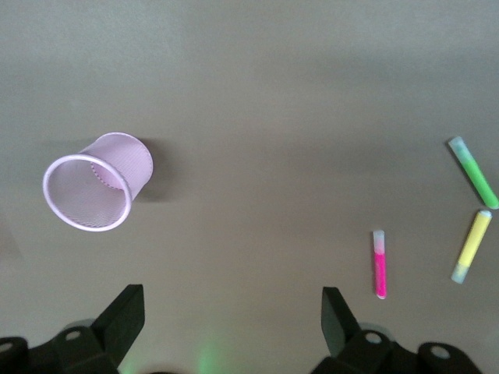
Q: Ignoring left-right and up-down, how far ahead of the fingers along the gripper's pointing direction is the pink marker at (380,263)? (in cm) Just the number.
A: 30.2
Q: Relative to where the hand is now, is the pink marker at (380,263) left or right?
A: right
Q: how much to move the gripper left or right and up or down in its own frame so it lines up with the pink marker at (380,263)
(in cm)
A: right by 21.1 / down by 8.0
